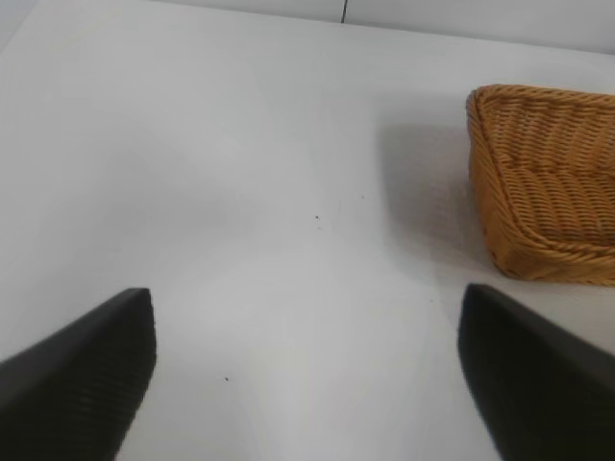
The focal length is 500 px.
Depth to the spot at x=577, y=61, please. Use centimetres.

Somewhere near 68.1 cm.

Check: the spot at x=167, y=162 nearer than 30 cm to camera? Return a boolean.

false

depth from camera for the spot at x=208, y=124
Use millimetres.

I'd estimate 533 mm.

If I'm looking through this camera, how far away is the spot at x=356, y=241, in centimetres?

That's 45.7 cm.

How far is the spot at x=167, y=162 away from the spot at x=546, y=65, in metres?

The distance is about 0.509 m.

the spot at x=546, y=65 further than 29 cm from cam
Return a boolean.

true

